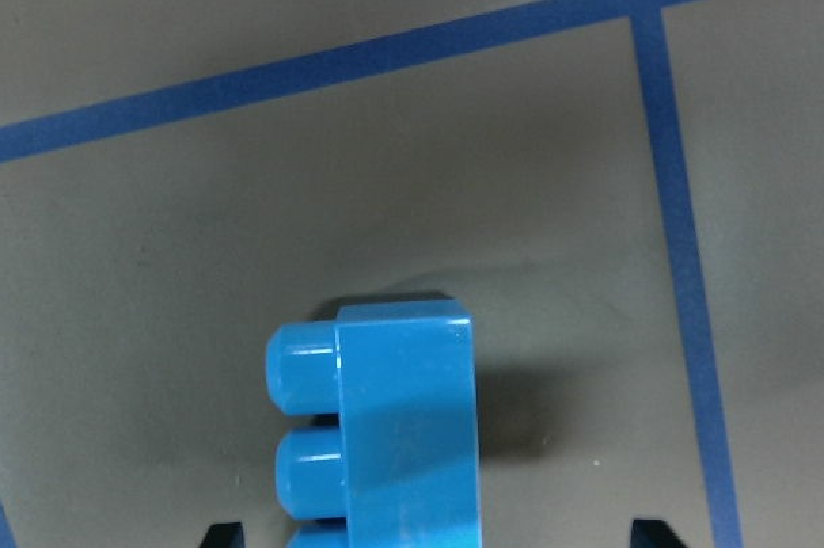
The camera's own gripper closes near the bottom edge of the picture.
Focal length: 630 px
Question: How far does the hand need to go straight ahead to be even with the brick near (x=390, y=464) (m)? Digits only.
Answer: 0.019

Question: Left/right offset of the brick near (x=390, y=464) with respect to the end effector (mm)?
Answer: left 13

